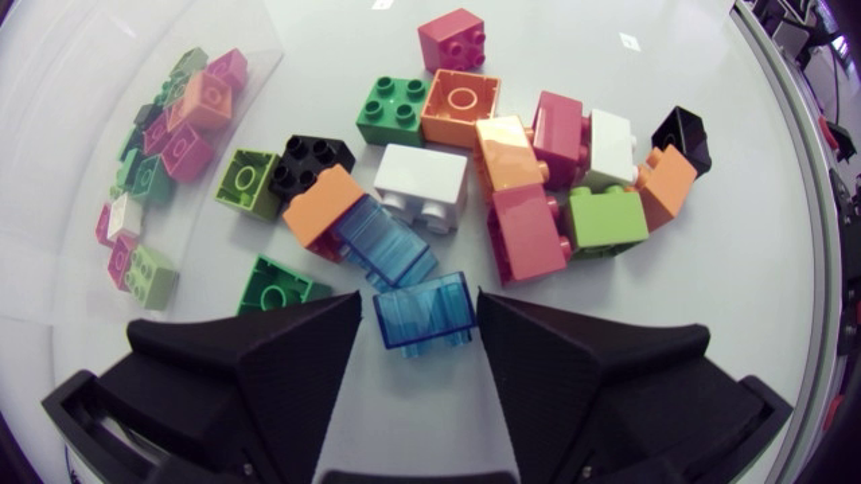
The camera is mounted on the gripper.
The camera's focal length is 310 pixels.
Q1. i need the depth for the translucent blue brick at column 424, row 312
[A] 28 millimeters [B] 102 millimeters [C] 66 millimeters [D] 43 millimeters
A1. B

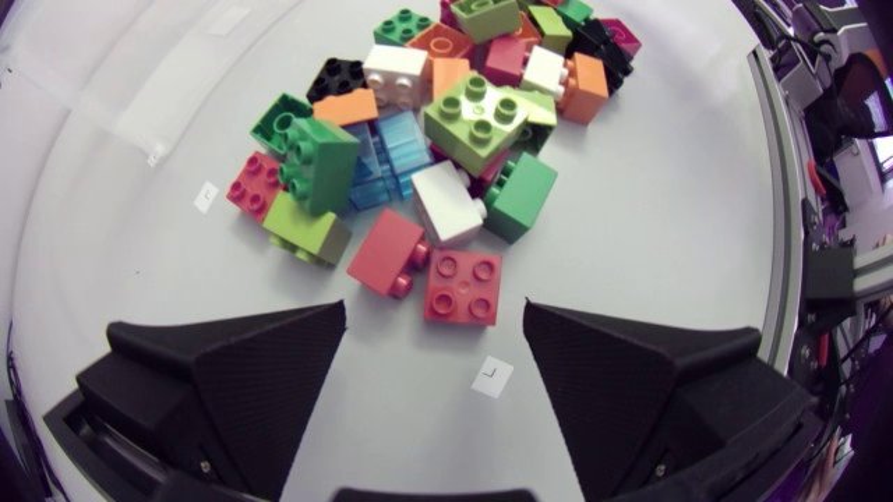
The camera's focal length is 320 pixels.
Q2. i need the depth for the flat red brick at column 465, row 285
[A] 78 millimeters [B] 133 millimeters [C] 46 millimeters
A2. B

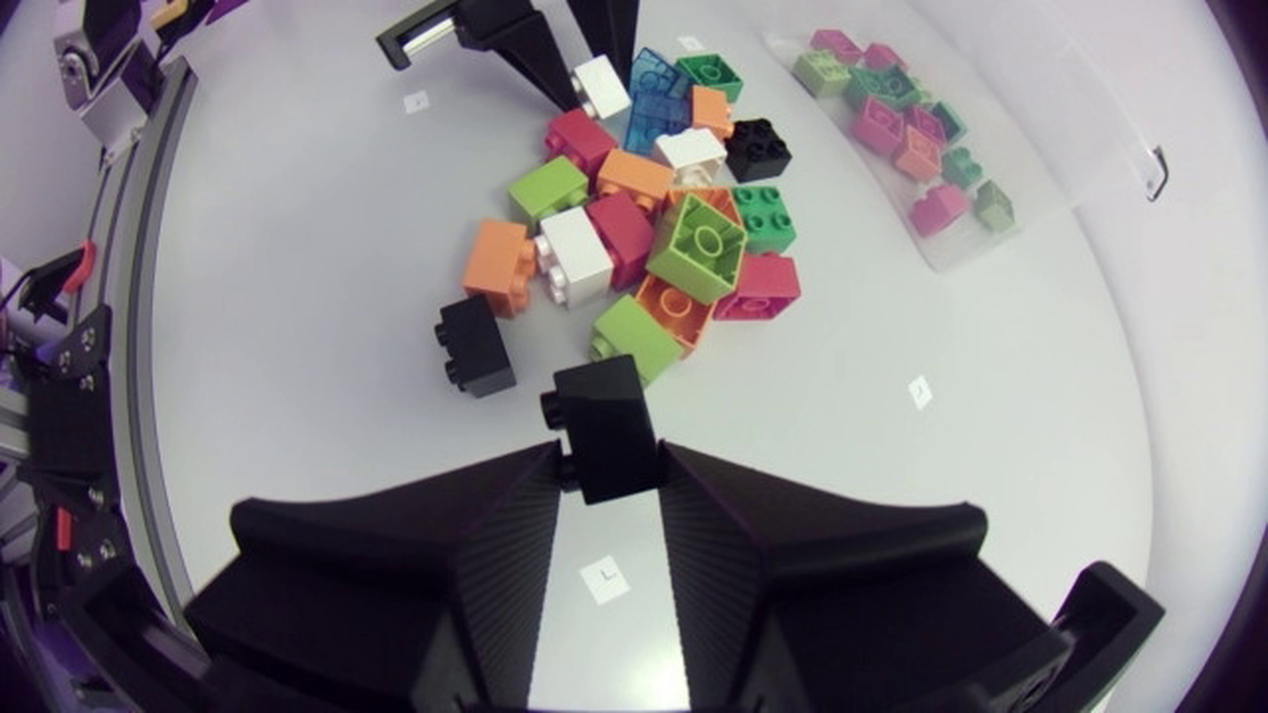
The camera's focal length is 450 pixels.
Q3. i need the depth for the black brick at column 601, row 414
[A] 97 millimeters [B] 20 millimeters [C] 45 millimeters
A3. A

